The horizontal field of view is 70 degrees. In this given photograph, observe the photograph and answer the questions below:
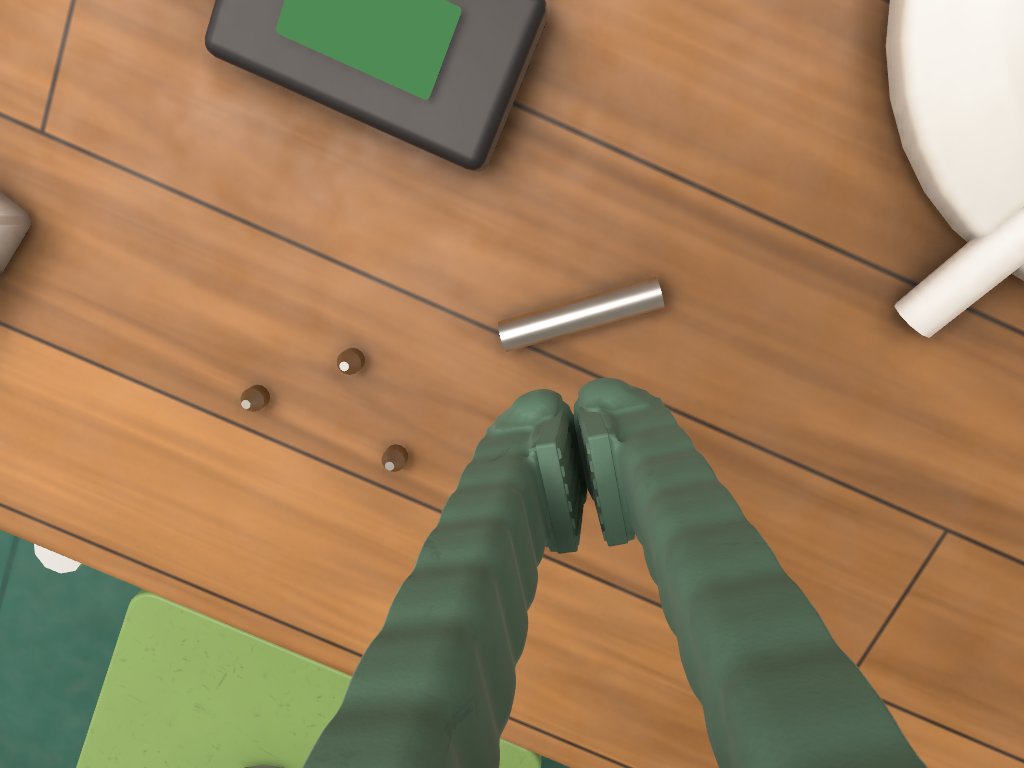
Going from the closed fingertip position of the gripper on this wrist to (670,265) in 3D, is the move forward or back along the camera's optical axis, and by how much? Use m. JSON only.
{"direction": "forward", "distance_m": 0.218}

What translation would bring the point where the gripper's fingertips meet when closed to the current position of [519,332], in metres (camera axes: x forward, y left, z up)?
(0.216, 0.017, 0.053)

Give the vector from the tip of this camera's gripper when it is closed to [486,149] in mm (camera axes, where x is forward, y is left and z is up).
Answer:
(179, 36, 152)

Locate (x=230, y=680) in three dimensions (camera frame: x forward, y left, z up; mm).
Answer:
(863, 331, -348)

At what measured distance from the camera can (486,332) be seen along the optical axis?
469mm

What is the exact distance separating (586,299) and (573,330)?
0.80 inches

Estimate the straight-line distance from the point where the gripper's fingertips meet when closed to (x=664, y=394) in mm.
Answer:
251

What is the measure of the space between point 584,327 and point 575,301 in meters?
0.017

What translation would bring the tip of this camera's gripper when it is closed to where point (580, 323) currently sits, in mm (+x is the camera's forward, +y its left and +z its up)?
(212, -20, 58)

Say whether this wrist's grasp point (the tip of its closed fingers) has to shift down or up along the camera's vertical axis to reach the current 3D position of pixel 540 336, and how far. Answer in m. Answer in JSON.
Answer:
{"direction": "up", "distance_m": 0.050}

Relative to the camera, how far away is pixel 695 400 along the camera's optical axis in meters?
0.470

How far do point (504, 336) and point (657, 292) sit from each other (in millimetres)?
95

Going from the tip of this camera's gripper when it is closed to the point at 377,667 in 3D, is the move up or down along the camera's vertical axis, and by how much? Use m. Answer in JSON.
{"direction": "down", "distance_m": 0.023}

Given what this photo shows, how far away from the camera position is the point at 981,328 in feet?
1.464

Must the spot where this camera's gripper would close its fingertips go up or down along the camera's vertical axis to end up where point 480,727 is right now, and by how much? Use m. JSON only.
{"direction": "down", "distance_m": 0.033}

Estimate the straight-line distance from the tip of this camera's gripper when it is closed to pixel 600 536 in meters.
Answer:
0.281

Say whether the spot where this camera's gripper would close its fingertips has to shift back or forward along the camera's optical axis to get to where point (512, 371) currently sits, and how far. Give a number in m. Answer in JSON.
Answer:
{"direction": "forward", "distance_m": 0.242}

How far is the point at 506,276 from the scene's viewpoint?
1.505ft

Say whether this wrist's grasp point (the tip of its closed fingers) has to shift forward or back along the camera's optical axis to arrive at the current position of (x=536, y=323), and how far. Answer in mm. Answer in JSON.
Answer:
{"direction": "forward", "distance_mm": 214}

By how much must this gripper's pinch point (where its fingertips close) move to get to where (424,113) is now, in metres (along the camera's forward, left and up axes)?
(0.173, 0.070, 0.170)
